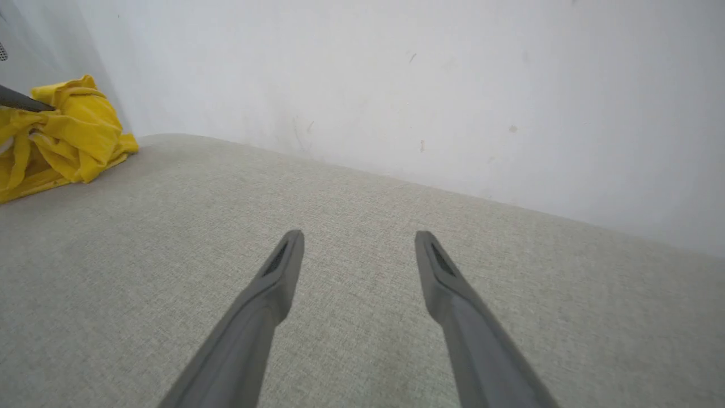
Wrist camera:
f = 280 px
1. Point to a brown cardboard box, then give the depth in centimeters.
This photo doesn't show any brown cardboard box.
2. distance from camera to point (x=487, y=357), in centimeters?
Maybe 6.0 cm.
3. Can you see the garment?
Yes.
